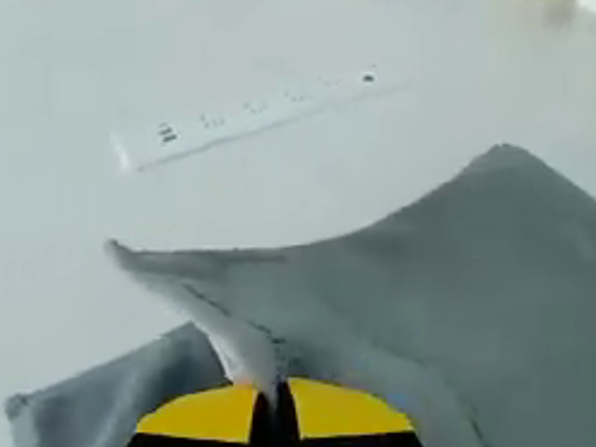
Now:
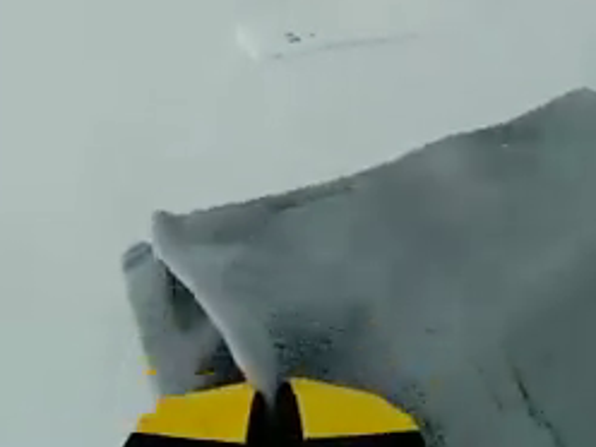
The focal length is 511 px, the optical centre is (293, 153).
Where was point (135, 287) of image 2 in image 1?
[19, 435]
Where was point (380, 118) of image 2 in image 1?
[253, 225]
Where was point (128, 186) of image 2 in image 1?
[11, 328]
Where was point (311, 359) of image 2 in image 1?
out of view
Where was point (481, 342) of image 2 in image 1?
out of view
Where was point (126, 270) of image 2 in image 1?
[11, 418]
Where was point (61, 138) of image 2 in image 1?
out of view
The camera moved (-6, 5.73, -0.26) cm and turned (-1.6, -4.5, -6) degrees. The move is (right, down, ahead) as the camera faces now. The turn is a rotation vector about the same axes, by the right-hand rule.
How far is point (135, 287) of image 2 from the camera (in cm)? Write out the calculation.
Match in image 1: (19, 435)
Lens distortion: too large to triangulate
Depth by eye ≈ 20.5 cm
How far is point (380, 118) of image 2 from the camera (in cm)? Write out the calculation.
Match in image 1: (253, 225)
Lens distortion: small
Without the rotation = (253, 225) rotated by (1.6, 4.5, 6) degrees = (287, 208)
Disparity in x = 287 - 380 = -93 px
Pixels from centre = 287 - 293 = -6 px
Depth = (focal length · move right - pixels from centre · move ahead) / disparity = (511 · (-6) - (-6) · (-0.26)) / (-93) = (-3066 - 1.56) / (-93) = -3067.56 / (-93) = 33.0 cm
